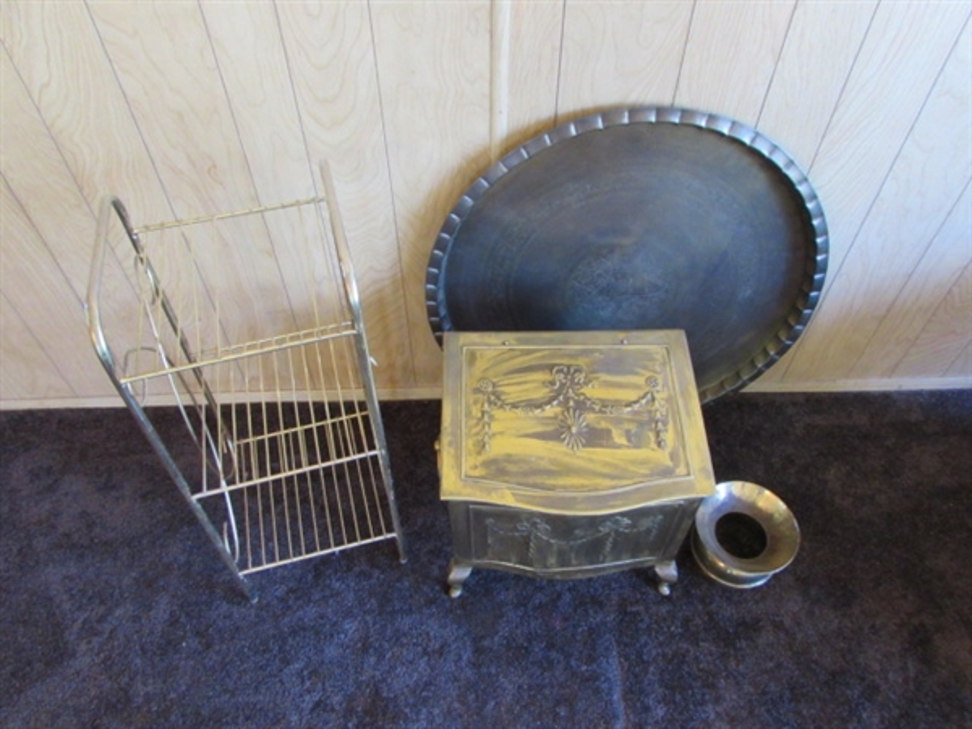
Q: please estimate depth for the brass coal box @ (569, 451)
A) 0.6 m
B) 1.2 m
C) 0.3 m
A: B
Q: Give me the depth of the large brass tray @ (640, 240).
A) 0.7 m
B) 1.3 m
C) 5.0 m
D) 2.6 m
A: B
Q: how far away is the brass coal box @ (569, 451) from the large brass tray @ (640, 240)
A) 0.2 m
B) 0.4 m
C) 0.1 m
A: B
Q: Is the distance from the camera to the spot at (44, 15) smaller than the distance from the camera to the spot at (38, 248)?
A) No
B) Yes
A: B
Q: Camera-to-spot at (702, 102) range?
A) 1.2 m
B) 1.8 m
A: A
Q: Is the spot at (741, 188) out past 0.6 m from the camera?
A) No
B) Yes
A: B
